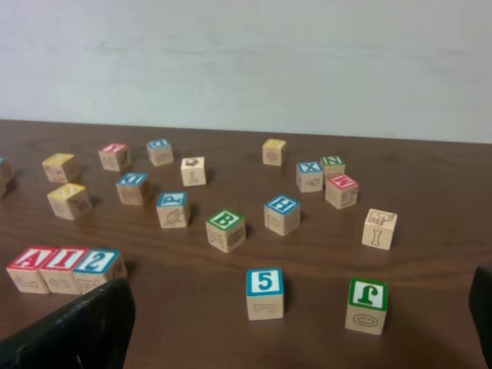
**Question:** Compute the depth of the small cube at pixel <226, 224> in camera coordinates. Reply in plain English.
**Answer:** About 33.9cm from the camera.

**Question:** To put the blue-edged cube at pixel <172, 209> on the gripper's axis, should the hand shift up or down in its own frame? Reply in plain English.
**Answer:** It's down.

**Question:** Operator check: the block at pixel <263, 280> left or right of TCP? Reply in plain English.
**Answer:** Confirmed: left.

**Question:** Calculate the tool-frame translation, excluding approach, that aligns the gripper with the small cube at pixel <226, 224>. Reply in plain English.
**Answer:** The gripper should go 7.1cm left and 10.9cm down.

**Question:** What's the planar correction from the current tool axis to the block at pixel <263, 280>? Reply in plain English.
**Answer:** You'd move 2.6cm left and 11.8cm down.

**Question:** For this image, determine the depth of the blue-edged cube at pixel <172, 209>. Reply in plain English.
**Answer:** 36.7cm, roughly.

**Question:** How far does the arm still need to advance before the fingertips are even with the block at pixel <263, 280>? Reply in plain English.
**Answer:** The block at pixel <263, 280> is 14.7cm ahead.

